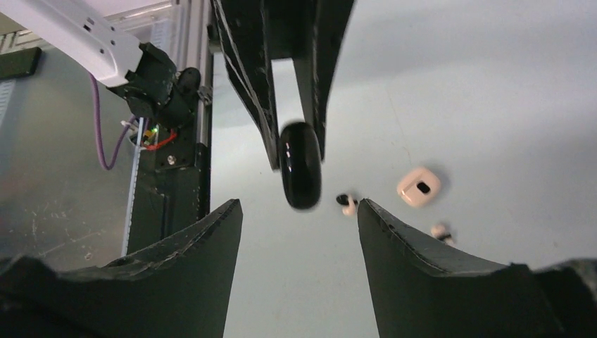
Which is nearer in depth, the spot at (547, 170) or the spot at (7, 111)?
The spot at (547, 170)

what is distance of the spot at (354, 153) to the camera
~46 cm

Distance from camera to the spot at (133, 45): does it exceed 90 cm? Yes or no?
No

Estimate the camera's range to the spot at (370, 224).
~12 cm

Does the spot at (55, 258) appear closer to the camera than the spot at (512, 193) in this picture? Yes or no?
No

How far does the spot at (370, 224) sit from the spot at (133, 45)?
~41 cm

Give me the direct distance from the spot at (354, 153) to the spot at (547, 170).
~25 cm

